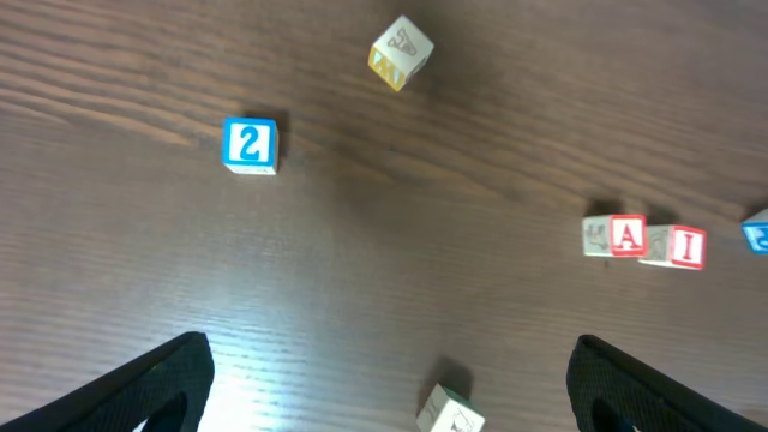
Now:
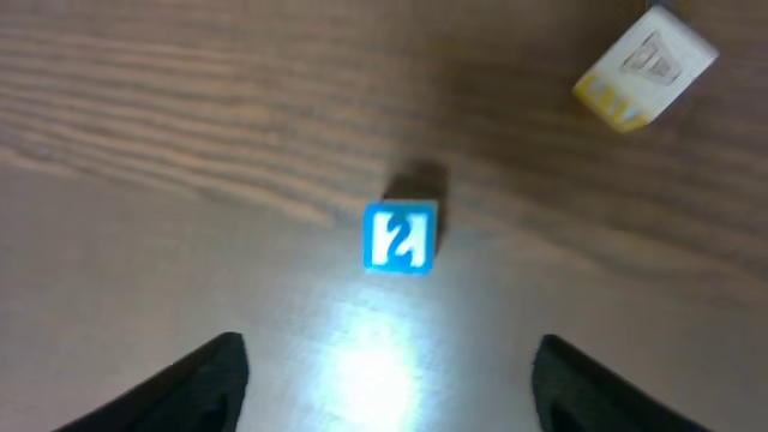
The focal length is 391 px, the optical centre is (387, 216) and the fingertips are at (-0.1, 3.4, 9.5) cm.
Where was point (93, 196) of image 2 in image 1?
out of view
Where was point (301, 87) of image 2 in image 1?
[171, 43]
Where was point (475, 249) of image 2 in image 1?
[307, 165]
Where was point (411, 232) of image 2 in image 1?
[258, 138]
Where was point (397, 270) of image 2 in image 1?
[249, 164]
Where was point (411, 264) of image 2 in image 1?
[258, 160]
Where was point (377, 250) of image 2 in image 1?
[233, 149]
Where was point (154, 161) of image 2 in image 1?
[17, 89]
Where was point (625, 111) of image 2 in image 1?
[394, 73]
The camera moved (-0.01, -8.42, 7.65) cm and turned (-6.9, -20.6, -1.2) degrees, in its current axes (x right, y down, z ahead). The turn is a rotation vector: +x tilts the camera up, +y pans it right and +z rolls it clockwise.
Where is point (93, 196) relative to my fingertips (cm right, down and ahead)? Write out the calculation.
In image 1: out of view, so can't triangulate
Estimated depth ~ 22.6 cm
Right of the camera ~ -17.3 cm
Down from the camera ~ -1.2 cm
From the fingertips = (right, down, depth) - fingertips = (-17.3, -1.2, 22.6) - (-0.1, 3.4, 9.5) = (-17.2, -4.6, 13.1) cm
Between the fingers? no
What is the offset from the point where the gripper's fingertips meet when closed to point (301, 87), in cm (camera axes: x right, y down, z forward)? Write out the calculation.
In image 1: (171, 43)
Lens distortion: small
Without the rotation = (171, 43) rotated by (6.9, 20.6, 1.2) degrees = (327, 5)
Parallax in y = 5 - 87 = -82 px
Pixels from centre = 5 - 216 = -211 px
Depth = (focal length * move down - pixels from centre * move ahead) / parallax = (391 * (-8.42) - (-211) * 7.65) / (-82) = (-3292.22 - (-1614.15)) / (-82) = -1678.07 / (-82) = 20.5 cm
Right of the camera = (x - centre x) * depth / focal length = (301 - 387) * 20.5 / 391 = -4.5 cm
Down from the camera = (y - centre y) * depth / focal length = (87 - 216) * 20.5 / 391 = -6.8 cm
From the fingertips = (right, down, depth) - fingertips = (-4.5, -6.8, 20.5) - (-0.1, 3.4, 9.5) = (-4.4, -10.2, 11.0) cm
Between the fingers? no
